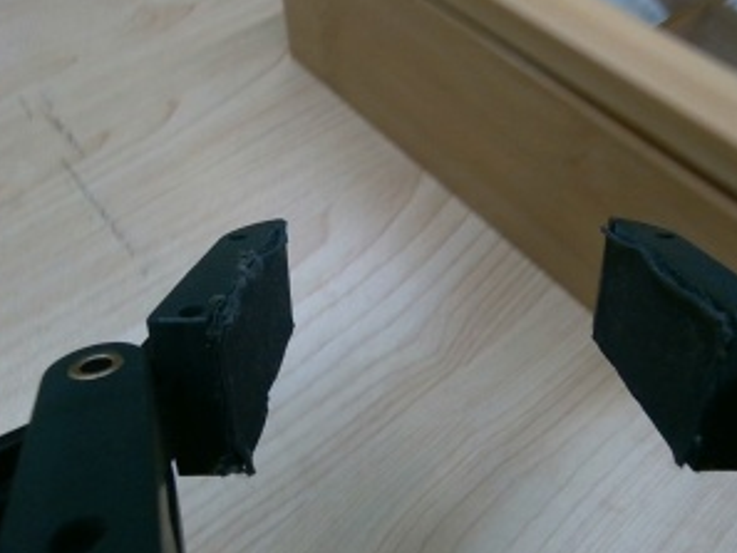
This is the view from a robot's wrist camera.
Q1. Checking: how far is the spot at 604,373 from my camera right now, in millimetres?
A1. Maybe 182 mm.

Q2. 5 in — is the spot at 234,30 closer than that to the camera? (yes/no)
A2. No

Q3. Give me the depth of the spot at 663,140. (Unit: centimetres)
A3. I'd say 13.2 cm.

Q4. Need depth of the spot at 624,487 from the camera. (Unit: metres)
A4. Approximately 0.163 m.

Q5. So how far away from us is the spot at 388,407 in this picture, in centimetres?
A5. 17.7 cm, roughly.

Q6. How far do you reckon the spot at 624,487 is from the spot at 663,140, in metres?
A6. approx 0.106 m

